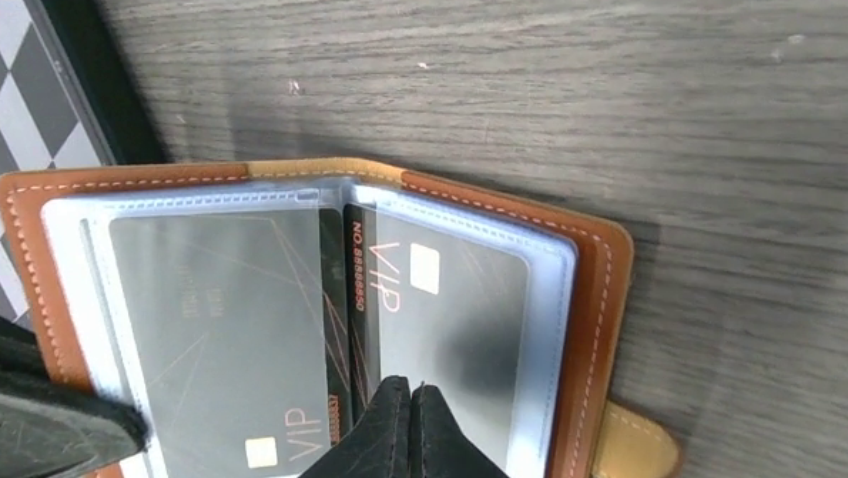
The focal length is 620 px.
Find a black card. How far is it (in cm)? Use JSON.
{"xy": [230, 277], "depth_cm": 15.7}
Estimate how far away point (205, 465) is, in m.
0.181
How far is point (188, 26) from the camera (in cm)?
18.6
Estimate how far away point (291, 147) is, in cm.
17.6
